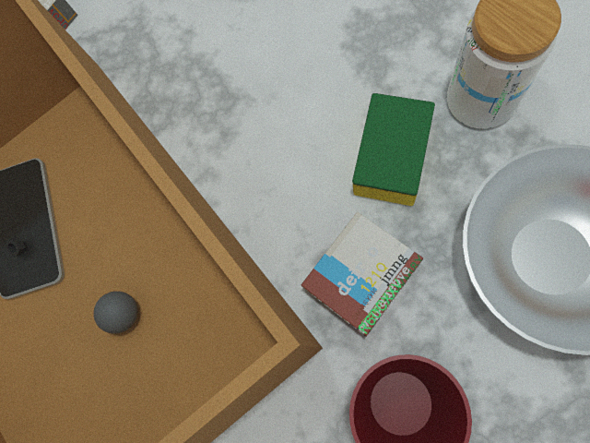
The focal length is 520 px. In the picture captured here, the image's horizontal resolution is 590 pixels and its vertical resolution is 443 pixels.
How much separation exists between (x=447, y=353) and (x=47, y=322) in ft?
1.27

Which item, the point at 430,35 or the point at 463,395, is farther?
the point at 430,35

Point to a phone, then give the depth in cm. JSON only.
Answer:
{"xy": [29, 226], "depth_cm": 54.0}

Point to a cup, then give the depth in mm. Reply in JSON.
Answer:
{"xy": [409, 403], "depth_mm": 456}

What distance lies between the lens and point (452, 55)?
535mm

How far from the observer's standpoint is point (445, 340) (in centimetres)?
46.8

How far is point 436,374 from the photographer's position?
38.7 centimetres

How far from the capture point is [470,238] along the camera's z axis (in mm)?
455

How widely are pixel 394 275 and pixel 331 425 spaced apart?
0.14 m

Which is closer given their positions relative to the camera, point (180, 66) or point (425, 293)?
point (425, 293)

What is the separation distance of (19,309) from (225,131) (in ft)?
0.91

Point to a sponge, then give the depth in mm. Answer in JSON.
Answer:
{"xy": [393, 149], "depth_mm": 476}

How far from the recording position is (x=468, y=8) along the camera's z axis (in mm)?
546

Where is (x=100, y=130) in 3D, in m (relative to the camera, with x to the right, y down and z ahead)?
(-0.212, -0.099, 0.566)

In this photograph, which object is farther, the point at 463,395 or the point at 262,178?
the point at 262,178

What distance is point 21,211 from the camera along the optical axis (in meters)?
0.55

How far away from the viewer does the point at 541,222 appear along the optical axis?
47.8cm

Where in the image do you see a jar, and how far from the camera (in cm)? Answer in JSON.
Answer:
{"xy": [501, 58], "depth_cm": 39.5}

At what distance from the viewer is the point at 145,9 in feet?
1.97

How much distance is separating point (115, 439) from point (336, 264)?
26.1cm

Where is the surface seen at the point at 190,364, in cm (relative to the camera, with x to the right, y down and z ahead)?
(-9.8, 13.4, 49.1)
